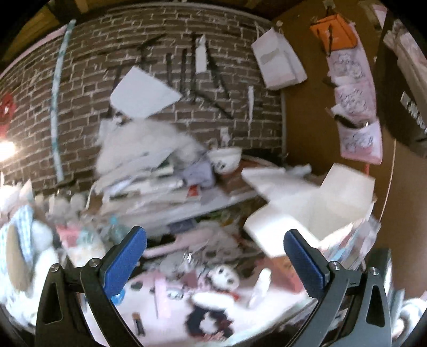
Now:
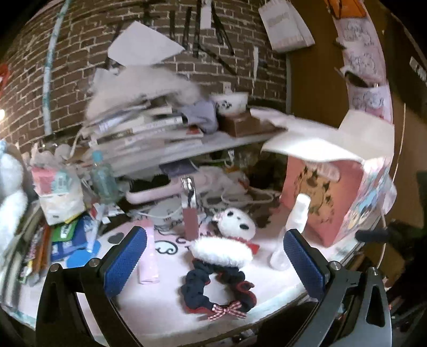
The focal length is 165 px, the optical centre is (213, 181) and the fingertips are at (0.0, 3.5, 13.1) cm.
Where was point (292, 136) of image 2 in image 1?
[269, 213]
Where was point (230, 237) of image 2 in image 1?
[219, 290]
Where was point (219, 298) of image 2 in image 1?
[209, 329]
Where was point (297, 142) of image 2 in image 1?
[270, 222]
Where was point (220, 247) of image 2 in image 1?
[210, 298]
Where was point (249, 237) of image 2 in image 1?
[234, 288]
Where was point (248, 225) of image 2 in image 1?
[233, 279]
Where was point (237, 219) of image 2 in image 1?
[225, 275]
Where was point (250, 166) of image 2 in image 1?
[243, 218]
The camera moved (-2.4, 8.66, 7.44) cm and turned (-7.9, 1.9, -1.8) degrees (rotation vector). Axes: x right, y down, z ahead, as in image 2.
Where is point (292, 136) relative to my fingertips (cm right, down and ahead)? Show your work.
Match in image 1: (269, 213)
Lens distortion: too large to triangulate
Depth by eye ≈ 20.6 cm
Right of the camera ≈ 11.2 cm
Down from the camera ≈ -6.4 cm
From the fingertips = (right, down, depth) − fingertips = (11.2, -6.4, 20.6) − (0.0, 3.5, 13.1) = (11.2, -9.9, 7.5) cm
Between the fingers? no
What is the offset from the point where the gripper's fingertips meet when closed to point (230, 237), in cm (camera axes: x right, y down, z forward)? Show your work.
Match in image 1: (219, 290)
Lens distortion: too large to triangulate
Depth by eye ≈ 21.0 cm
Right of the camera ≈ 2.3 cm
Down from the camera ≈ 7.4 cm
From the fingertips = (right, down, depth) − fingertips = (2.3, 7.4, 21.0) − (0.0, 3.5, 13.1) = (2.3, 3.9, 7.9) cm
Between the fingers? no
